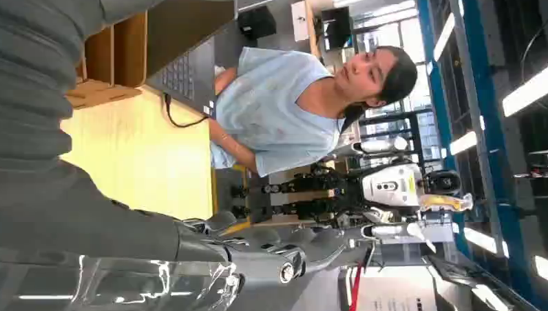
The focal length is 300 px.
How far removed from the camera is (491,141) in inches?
157.24

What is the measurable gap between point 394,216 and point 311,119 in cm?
134.2

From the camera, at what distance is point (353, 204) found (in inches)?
83.91

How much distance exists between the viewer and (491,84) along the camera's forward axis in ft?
13.460

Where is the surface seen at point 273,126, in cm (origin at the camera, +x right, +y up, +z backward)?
(-0.1, 10.2, -105.7)

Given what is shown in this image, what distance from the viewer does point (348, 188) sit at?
7.112 ft

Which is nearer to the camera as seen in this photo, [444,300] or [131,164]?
[131,164]

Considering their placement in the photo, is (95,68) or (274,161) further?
(274,161)

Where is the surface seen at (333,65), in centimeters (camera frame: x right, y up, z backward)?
(64.8, 97.6, -325.3)

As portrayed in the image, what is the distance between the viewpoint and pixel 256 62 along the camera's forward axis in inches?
44.27

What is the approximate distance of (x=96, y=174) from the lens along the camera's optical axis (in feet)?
1.354

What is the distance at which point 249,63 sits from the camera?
112.8cm

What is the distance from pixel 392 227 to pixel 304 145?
129.9 cm

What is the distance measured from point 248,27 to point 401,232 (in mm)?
2517

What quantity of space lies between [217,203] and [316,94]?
144.1 centimetres

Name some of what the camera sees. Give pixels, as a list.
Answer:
- box (111, 56)

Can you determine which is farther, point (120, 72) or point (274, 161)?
point (274, 161)

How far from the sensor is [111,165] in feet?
1.445
